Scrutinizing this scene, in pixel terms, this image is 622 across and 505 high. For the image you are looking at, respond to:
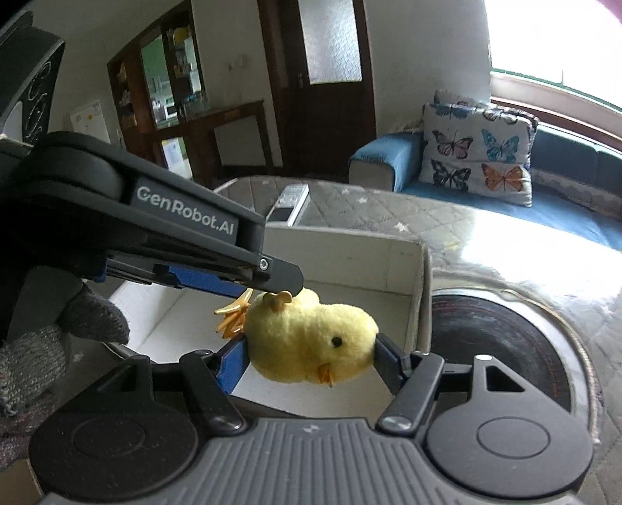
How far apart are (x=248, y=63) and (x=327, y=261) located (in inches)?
94.25

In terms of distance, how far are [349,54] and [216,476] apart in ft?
8.041

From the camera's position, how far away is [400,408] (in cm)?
6.2

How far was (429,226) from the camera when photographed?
0.406 m

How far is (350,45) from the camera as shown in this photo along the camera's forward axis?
1.725 meters

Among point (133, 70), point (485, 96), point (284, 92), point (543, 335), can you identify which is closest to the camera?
point (543, 335)

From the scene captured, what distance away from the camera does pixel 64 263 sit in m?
0.078

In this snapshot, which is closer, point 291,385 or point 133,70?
point 291,385

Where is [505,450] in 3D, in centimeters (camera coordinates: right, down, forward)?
(4.0, 3.7, 4.0)

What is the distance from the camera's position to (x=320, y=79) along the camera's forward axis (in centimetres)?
202.9

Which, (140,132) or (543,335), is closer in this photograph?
(543,335)

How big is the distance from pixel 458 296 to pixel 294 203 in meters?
0.306

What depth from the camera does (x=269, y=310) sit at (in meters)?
0.130

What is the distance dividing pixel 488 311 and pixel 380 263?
134mm

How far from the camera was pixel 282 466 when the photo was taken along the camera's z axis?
43 mm

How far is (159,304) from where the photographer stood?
30.1cm

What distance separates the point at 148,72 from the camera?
2.844 meters

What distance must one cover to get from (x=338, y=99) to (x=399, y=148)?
1079 mm

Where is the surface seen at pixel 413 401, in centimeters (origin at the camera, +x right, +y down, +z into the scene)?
(2.6, 3.4, 6.5)

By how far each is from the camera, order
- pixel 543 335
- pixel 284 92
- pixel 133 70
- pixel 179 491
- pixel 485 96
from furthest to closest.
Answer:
pixel 133 70 > pixel 284 92 > pixel 485 96 > pixel 543 335 > pixel 179 491

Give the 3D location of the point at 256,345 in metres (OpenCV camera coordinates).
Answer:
(-0.024, 0.035, 0.125)

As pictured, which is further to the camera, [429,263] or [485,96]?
[485,96]

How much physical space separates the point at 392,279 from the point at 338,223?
181 millimetres
